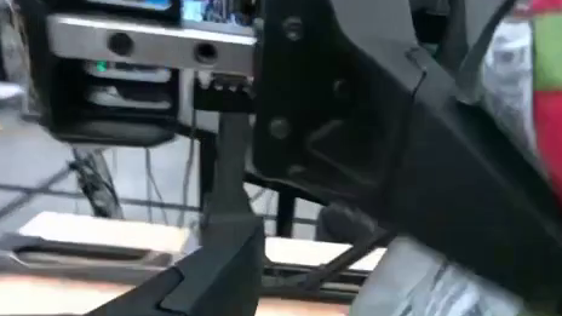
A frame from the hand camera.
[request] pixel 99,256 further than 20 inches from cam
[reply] Yes
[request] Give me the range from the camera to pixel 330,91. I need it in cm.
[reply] About 9 centimeters
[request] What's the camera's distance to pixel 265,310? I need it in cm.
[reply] About 62 centimeters
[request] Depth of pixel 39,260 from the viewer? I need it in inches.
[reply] About 27 inches
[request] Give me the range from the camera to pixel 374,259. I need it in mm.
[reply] About 740 millimeters
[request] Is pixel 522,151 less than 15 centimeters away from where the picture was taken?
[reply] Yes
